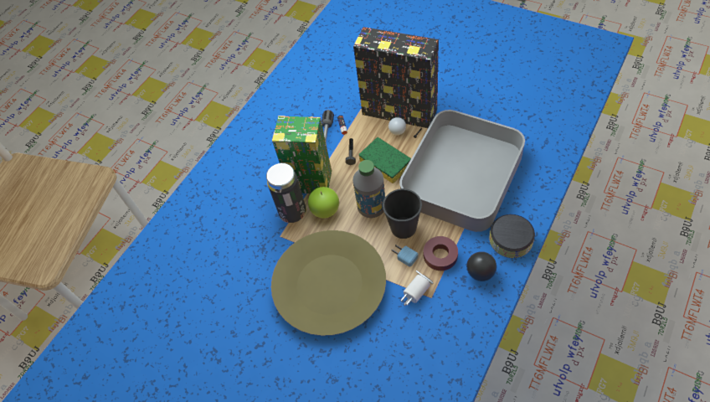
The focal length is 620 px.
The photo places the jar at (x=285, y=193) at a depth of 1.2 m.
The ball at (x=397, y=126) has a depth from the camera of 1.4 m.
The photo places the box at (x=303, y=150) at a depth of 1.2 m.
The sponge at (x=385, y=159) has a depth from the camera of 1.3 m.
